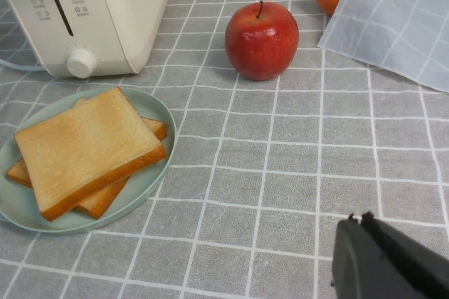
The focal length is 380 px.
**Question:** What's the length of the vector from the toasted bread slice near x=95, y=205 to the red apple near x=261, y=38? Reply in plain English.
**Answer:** About 9.1 inches apart.

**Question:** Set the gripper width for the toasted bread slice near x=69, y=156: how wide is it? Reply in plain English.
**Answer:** I'd say 4.5 inches.

